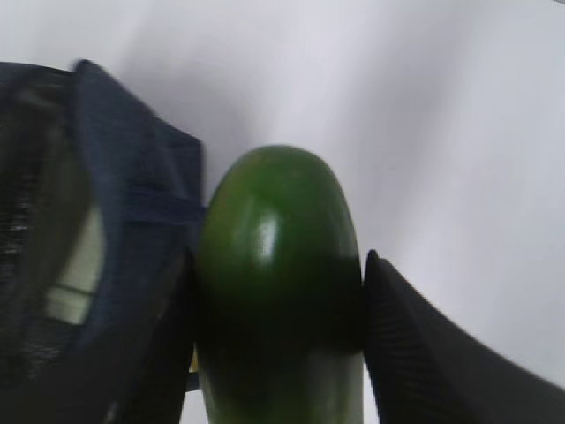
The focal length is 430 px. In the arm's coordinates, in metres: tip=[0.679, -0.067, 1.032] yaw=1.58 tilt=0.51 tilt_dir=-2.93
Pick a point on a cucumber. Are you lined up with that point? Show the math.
Cucumber: pixel (281, 292)
Where the gripper would land: (280, 286)
Gap right in the image ≈ 0.001 m
Gap up in the image ≈ 0.001 m
Image right, in the arm's axes = (cos(yaw), sin(yaw)) = (cos(1.58), sin(1.58)) = (-0.009, 1.000)
Image up, in the arm's axes = (-sin(yaw), cos(yaw)) = (-1.000, -0.009)
Move = gap right · image right + gap up · image up = 0.001 · (-0.009, 1.000) + 0.001 · (-1.000, -0.009) = (-0.001, 0.001) m
New position = tip + move = (0.679, -0.067) + (-0.001, 0.001) = (0.678, -0.066) m
Length of the move = √((-0.001)² + 0.001²) = 0.001 m
Lined up (within 0.02 m)? 0.001 < 0.02, so yes
